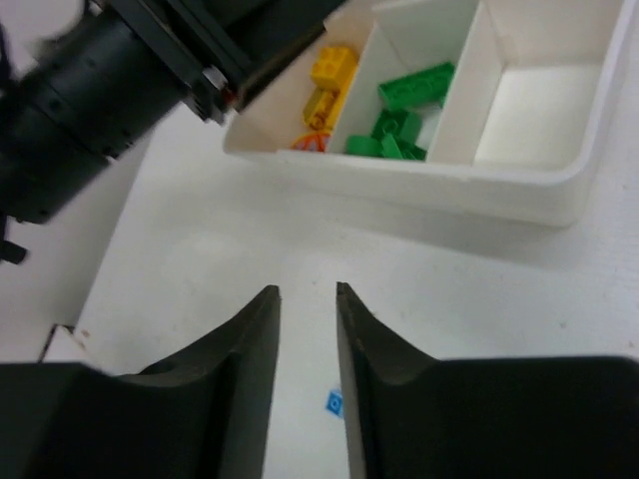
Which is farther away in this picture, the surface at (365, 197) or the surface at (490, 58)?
The surface at (365, 197).
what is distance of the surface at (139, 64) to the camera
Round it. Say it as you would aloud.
Eighteen centimetres.
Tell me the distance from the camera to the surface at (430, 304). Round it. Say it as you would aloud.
Twenty-nine centimetres.
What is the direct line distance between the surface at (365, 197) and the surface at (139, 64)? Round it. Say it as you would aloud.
Twenty-one centimetres.
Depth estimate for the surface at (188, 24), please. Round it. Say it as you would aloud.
Seventeen centimetres.
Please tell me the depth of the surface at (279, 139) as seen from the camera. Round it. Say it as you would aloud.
Thirty-eight centimetres.
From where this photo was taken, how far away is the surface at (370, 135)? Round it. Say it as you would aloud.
Thirty-three centimetres.
